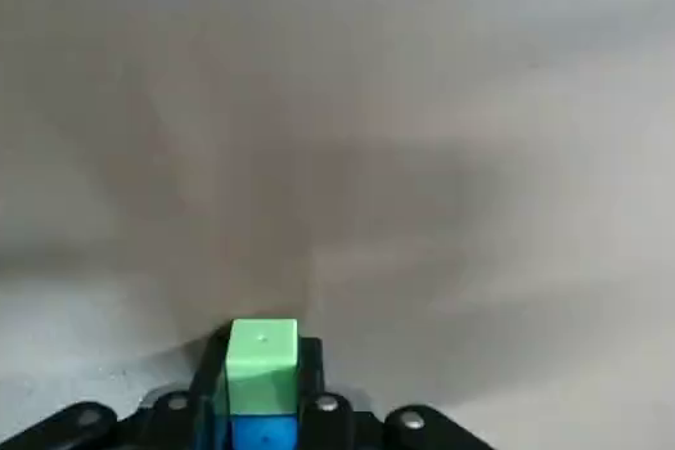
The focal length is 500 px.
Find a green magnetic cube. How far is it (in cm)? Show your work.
Position in the image: (261, 355)
Edge pixels: (262, 319), (262, 414)
Span in pixels = 414 − 319 = 95 px
Real span ≈ 2.7 cm
Distance from the camera = focal length × real span / span in pixels = 500 × 2.7 / 95 = 14.2 cm
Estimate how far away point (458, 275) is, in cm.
15.7
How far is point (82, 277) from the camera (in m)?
0.138
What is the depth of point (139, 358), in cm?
15.1
